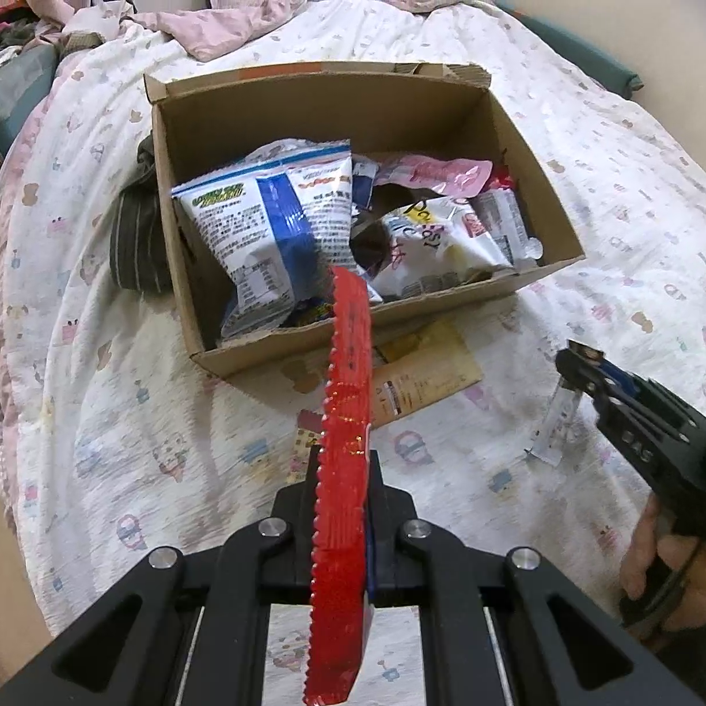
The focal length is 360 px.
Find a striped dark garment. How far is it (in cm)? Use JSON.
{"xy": [135, 242], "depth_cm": 22.9}
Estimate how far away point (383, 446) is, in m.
0.230
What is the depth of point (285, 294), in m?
0.177
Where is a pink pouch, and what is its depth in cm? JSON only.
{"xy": [432, 170], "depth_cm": 26.0}
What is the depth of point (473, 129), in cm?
26.6
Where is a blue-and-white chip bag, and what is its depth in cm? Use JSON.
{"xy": [270, 231], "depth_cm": 15.6}
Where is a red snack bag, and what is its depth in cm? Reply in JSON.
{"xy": [346, 403], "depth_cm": 7.9}
